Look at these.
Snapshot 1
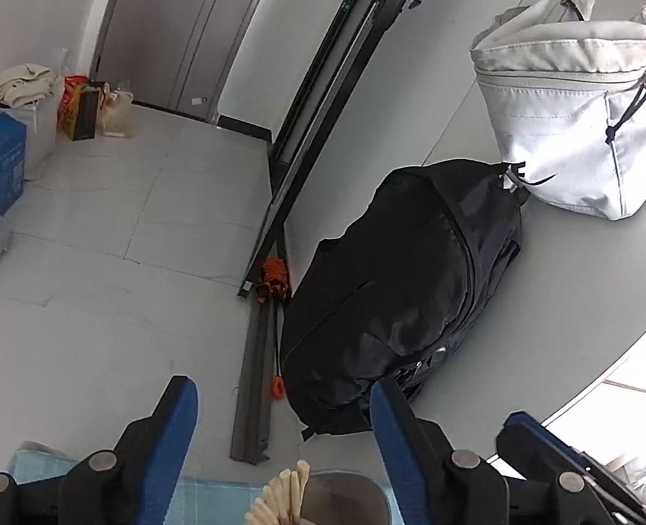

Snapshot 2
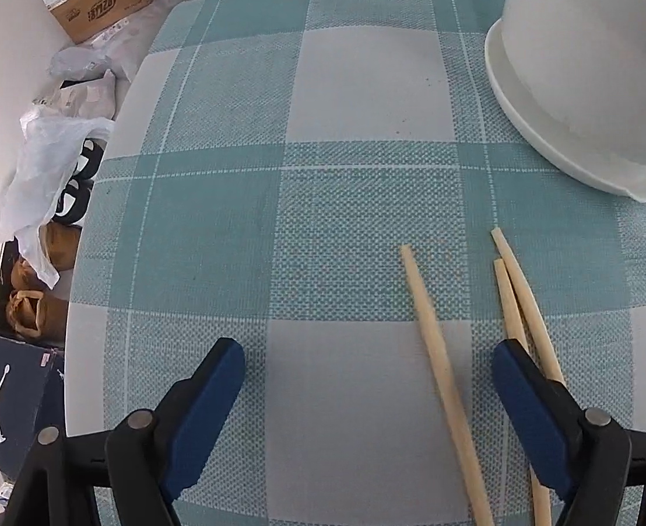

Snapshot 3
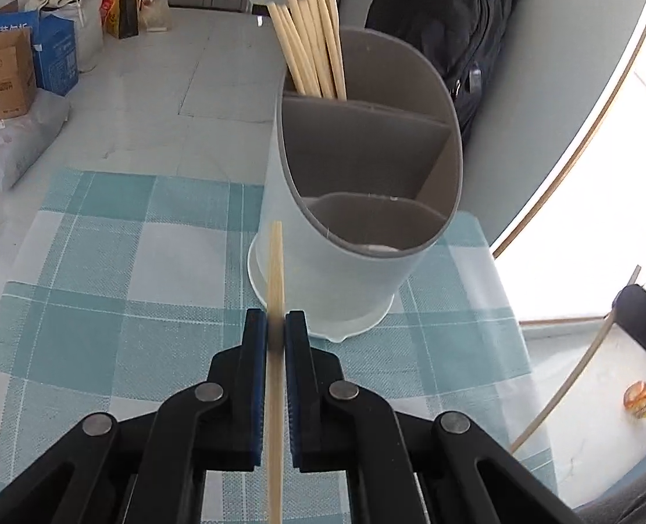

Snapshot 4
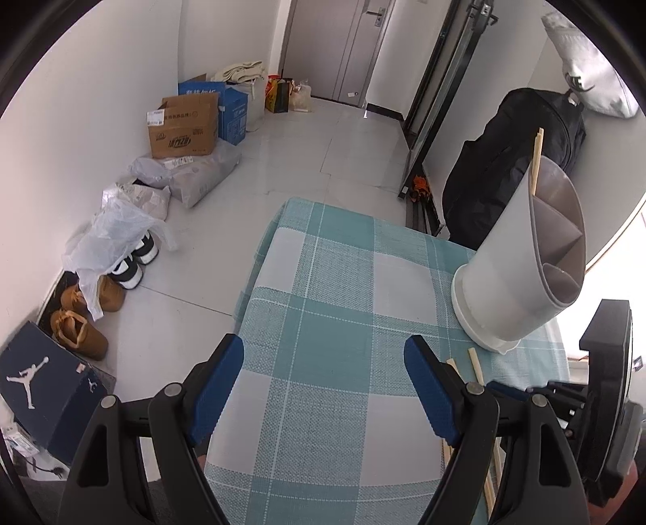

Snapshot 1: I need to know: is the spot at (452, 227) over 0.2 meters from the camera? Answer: yes
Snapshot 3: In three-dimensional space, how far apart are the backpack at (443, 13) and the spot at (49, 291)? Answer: 0.486 meters
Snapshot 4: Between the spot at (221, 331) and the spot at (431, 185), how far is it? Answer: 1.096 meters
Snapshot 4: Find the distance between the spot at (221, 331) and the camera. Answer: 0.590 meters
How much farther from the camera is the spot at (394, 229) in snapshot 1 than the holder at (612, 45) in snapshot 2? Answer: 0.431 meters
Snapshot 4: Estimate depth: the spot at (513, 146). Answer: 0.337 meters
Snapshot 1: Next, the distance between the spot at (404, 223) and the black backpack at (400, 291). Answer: 0.091 meters
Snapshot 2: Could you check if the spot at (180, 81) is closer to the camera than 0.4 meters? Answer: yes
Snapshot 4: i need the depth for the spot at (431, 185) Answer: 1.078 meters
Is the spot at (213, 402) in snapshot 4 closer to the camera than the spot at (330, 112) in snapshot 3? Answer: yes
